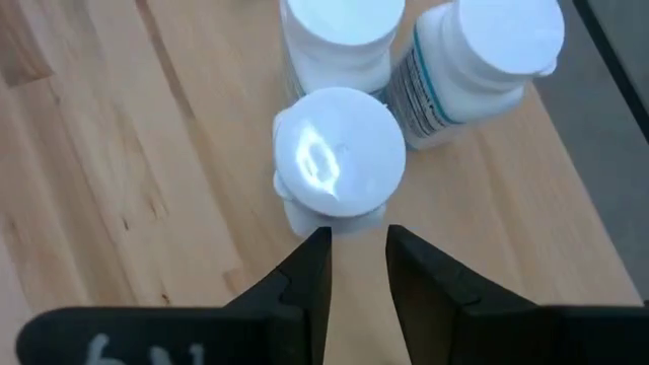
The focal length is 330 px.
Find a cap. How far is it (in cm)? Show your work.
Pixel: (339, 145)
Opposite edges: (274, 152), (405, 152)
Size in the image = 405 - 274 = 131 px
Real size ≈ 3.9 cm
Depth = focal length · real size / size in the image = 330 · 3.9 / 131 = 9.8 cm
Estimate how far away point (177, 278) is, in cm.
29.6
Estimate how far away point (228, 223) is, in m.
0.308
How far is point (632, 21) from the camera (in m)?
1.431
